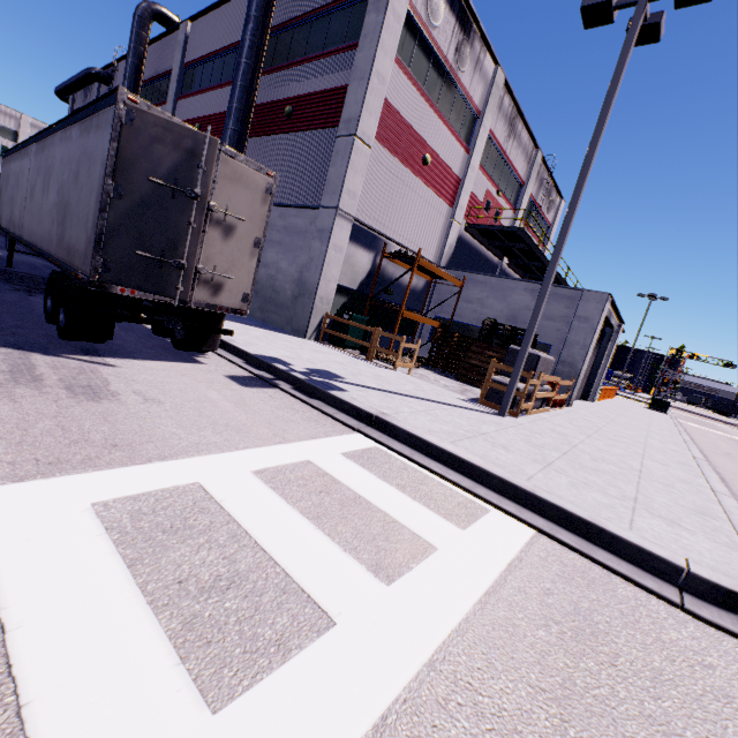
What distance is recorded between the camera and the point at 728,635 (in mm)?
3357

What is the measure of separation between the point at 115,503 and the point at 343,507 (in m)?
1.93

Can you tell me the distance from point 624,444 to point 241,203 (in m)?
11.4

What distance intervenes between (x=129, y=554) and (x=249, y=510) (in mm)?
968

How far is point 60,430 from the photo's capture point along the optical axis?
12.1ft

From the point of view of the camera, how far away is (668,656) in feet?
9.45

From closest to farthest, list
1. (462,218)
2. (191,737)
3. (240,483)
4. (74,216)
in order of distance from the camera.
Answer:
(191,737)
(240,483)
(74,216)
(462,218)

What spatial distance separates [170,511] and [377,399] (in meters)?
4.95

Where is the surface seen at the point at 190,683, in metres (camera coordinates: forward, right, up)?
(1.79, -0.87, -1.53)

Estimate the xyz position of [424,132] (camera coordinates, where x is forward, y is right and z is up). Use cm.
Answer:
(1591, 241, 1022)

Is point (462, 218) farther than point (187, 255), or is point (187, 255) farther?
point (462, 218)

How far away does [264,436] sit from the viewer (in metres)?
4.89

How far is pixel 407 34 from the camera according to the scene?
1376 centimetres

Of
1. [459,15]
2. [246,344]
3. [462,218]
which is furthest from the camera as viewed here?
[462,218]

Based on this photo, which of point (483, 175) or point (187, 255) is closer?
point (187, 255)

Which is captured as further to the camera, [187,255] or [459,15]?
[459,15]

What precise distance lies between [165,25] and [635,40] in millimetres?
27432

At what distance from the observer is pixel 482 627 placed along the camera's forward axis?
2650 millimetres

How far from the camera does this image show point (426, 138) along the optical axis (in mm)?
16094

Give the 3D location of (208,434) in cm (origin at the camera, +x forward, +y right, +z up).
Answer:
(450, -196, -79)

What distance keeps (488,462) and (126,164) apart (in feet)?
22.6

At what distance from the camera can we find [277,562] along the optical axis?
273 cm

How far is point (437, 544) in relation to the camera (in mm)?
3520
